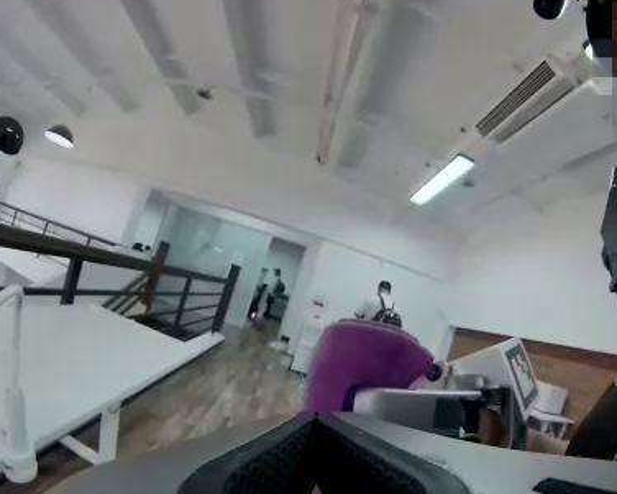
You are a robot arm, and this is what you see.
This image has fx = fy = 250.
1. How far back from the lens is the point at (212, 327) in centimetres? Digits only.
427
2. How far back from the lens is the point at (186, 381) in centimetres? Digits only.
237
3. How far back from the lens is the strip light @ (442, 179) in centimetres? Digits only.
307
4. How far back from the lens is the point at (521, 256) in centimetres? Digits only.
322
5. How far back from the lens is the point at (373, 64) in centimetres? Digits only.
266
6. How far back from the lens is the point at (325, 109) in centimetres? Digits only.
360
